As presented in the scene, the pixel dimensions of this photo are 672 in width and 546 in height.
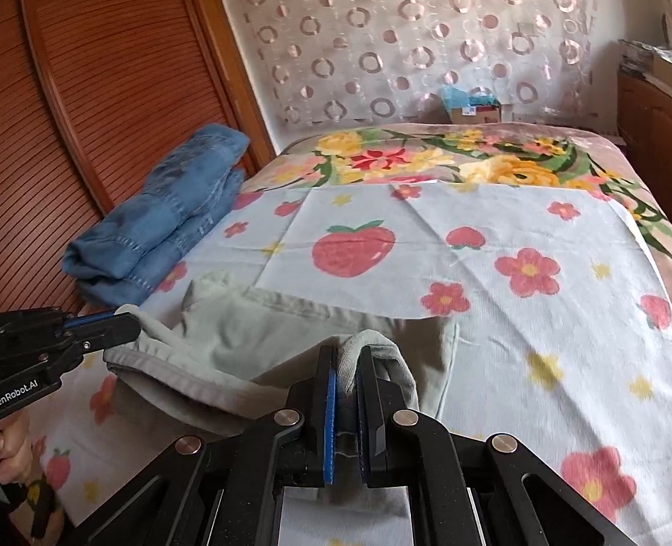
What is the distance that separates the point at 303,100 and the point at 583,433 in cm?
223.6

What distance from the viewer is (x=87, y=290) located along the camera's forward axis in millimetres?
307

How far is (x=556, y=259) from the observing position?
239 mm

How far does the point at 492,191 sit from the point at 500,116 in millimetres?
1567

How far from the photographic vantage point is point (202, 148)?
16.62 inches

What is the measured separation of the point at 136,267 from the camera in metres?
0.32

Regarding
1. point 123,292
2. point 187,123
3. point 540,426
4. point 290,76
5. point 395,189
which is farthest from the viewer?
point 290,76

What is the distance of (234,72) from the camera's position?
5.695 ft

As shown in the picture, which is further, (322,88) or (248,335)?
(322,88)

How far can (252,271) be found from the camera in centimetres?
34.0

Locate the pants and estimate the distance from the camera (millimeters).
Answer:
(254, 331), 248 millimeters

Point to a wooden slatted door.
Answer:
(36, 129)

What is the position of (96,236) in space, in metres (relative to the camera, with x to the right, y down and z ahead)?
(-0.292, -0.045, 0.313)

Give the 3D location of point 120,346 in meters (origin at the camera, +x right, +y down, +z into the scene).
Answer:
(-0.133, 0.044, 0.163)

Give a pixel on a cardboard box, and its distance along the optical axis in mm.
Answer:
[474, 111], 1490 mm

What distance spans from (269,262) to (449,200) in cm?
21.3

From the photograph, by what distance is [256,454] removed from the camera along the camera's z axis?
0.07 meters

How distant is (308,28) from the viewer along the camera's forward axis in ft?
5.18

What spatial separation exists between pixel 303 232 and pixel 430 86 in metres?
1.78
